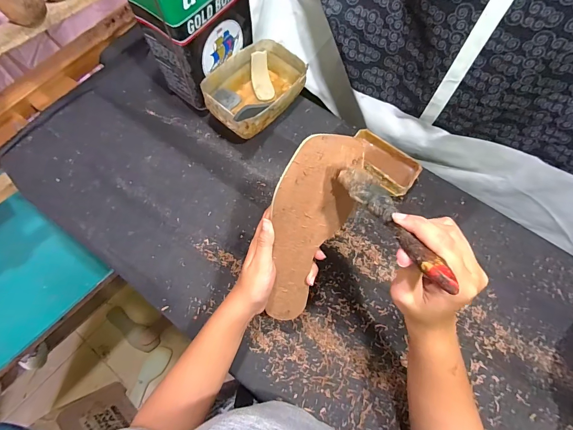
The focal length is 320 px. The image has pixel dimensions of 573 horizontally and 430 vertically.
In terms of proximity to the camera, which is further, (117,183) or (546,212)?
(546,212)

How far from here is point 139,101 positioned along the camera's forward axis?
2.147ft

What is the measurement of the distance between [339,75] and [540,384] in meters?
0.74

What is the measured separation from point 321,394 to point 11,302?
2.566 ft

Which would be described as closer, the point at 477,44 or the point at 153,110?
the point at 477,44

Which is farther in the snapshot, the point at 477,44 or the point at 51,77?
the point at 51,77

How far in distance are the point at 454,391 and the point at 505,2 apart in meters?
0.52

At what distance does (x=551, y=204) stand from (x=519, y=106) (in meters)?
0.30

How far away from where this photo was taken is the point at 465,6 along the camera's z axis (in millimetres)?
481

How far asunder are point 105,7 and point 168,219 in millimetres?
799

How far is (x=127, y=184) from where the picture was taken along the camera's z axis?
0.56 metres

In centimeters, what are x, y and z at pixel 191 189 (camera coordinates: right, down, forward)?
(-16.5, -4.5, 55.2)

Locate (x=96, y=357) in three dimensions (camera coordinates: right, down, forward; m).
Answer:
(-0.781, 0.584, 1.309)

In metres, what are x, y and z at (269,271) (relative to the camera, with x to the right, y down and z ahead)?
(-0.019, 0.063, 0.354)

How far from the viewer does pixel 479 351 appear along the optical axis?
1.567 ft

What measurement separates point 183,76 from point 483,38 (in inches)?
19.51

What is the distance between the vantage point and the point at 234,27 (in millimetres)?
550

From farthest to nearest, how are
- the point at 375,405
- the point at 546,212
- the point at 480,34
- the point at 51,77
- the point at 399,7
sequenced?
1. the point at 546,212
2. the point at 51,77
3. the point at 399,7
4. the point at 480,34
5. the point at 375,405

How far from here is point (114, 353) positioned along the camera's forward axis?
1259mm

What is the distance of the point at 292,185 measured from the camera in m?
0.33

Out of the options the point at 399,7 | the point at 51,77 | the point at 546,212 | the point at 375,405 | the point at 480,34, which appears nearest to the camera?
the point at 375,405

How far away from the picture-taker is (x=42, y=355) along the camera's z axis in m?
1.01

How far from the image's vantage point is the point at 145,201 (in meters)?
0.55
